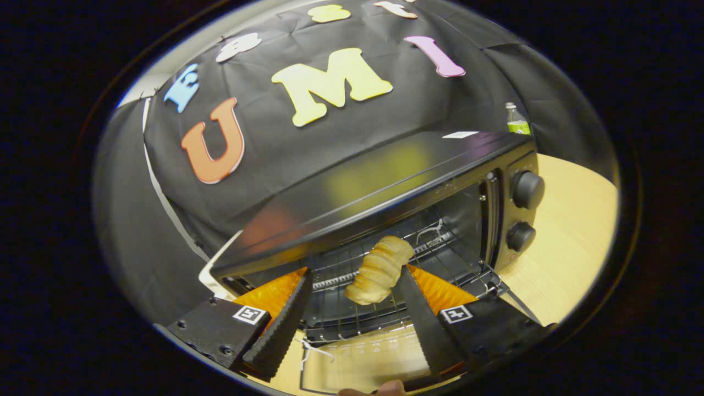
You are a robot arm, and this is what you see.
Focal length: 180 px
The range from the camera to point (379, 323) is 17 cm.
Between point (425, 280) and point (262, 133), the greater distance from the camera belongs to point (262, 133).
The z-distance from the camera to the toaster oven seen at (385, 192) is 12 cm.
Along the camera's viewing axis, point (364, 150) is 51 cm out.
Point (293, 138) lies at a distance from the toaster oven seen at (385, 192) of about 48 cm.
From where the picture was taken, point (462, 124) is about 50 cm away.
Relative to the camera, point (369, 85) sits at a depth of 45 cm.
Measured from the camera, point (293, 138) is 49 cm away.
